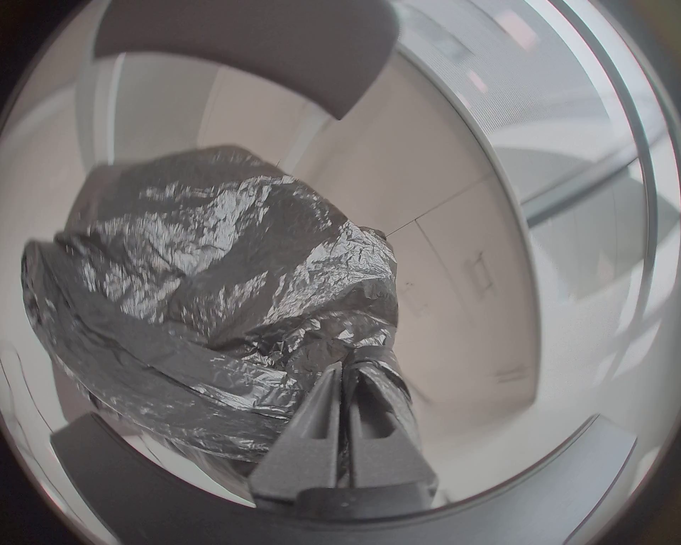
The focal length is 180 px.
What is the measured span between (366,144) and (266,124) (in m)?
0.30

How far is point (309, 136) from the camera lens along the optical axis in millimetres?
270

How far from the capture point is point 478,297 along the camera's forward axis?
0.47 meters

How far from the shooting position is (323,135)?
39.1cm

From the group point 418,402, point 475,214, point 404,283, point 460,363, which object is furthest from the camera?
point 418,402

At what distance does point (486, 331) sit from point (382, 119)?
0.71 meters

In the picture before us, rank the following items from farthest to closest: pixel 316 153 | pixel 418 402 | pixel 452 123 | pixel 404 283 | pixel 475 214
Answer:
pixel 418 402 → pixel 404 283 → pixel 316 153 → pixel 475 214 → pixel 452 123

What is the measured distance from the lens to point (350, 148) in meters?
0.39

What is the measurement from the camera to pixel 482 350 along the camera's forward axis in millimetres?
568

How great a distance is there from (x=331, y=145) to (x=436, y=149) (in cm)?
24.7

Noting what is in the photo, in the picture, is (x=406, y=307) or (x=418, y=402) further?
(x=418, y=402)

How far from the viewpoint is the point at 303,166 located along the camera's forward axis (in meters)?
0.46

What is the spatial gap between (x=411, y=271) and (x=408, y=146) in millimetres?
335

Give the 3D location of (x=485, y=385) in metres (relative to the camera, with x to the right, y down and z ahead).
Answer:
(0.731, 0.564, 0.679)

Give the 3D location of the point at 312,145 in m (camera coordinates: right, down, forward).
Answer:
(-0.071, -0.334, 0.417)

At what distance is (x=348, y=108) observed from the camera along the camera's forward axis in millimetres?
231

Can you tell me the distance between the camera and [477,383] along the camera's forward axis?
27.27 inches

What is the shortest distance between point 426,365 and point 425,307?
39.2 cm

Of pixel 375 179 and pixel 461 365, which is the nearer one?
pixel 375 179

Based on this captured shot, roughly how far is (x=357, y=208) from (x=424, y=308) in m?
0.39

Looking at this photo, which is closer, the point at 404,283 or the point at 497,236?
the point at 497,236

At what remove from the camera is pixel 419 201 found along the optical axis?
0.40 m

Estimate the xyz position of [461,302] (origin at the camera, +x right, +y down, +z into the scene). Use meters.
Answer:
(0.379, 0.091, 0.505)
